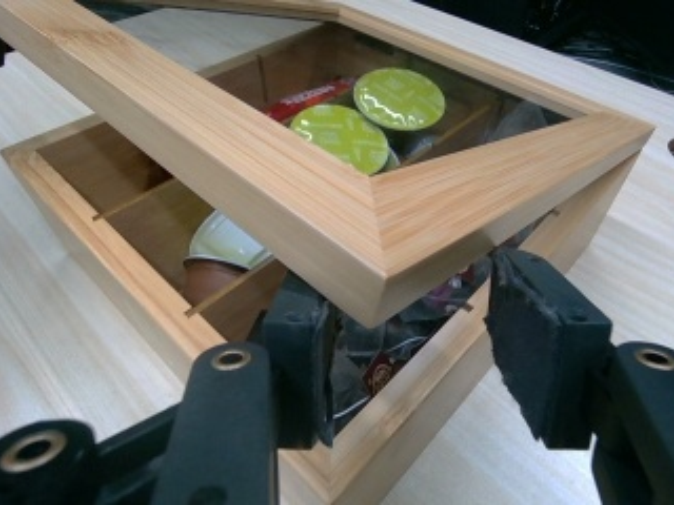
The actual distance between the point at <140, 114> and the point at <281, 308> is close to 6.1 cm.
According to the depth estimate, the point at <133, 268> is 18.0 cm from the camera.
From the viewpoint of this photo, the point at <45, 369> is 23.6 cm away.
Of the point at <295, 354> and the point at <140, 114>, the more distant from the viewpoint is the point at <140, 114>.
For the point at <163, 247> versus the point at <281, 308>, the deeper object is the point at <163, 247>.
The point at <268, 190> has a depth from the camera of 8.5 cm.
